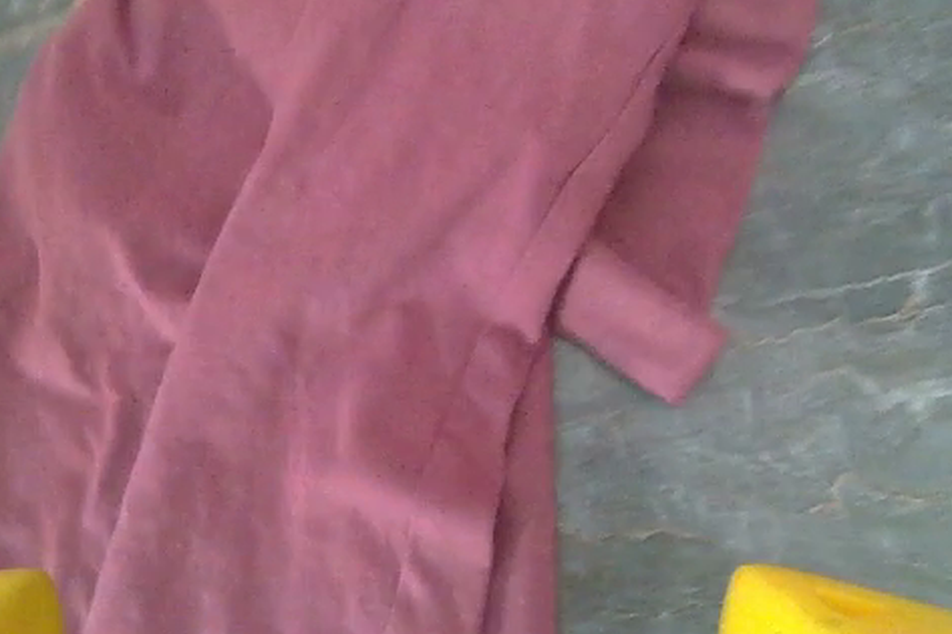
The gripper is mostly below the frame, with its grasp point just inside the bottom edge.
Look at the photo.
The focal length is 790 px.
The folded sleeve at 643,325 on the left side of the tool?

nope

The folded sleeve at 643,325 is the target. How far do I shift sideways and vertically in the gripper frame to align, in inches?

Right by 2.7 inches; down by 1.0 inches.

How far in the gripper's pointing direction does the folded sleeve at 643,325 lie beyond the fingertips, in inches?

Approx. 4.7 inches.

